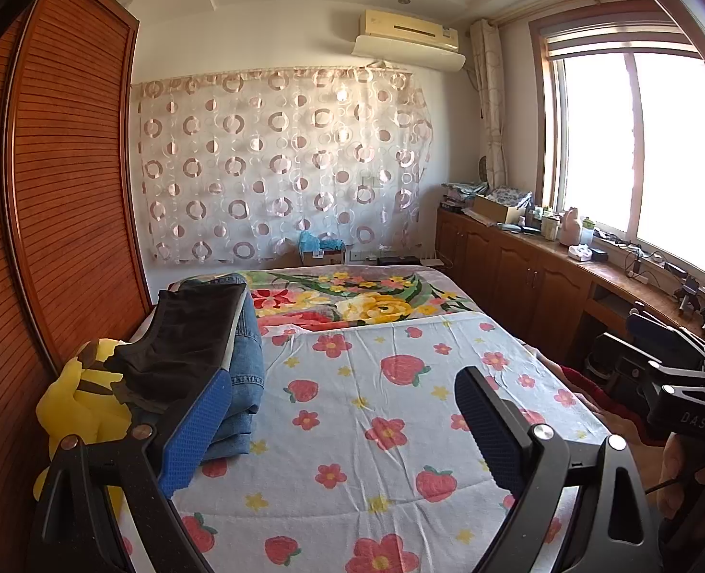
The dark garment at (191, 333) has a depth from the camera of 0.35 m.
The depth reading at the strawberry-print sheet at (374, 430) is 0.35 m.
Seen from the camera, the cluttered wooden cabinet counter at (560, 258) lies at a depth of 1.30 m.
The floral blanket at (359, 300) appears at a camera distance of 1.28 m.
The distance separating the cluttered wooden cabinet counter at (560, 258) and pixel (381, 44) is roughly 1.74 m.
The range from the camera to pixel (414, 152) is 2.07 m.
